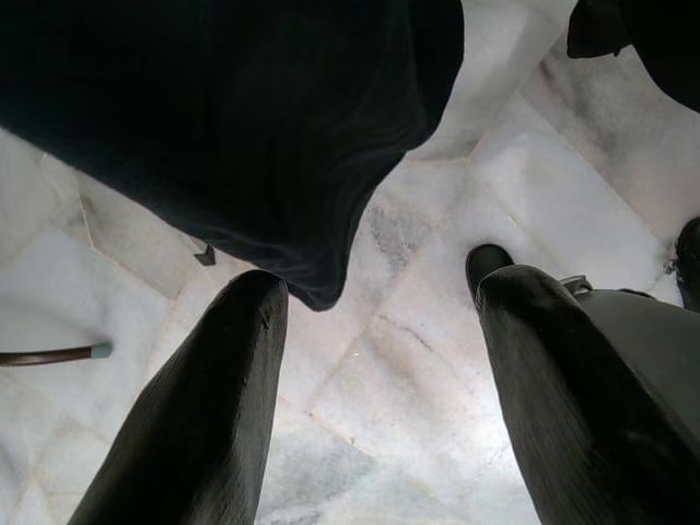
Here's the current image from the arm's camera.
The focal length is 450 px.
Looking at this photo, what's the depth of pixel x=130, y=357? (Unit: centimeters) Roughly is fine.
74 centimeters

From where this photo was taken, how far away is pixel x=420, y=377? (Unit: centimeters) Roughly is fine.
67 centimeters

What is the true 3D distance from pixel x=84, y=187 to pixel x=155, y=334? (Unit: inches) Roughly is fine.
10 inches

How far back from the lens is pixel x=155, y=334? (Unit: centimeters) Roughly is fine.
73 centimeters

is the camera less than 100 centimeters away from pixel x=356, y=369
Yes

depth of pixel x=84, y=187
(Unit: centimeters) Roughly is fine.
72 centimeters

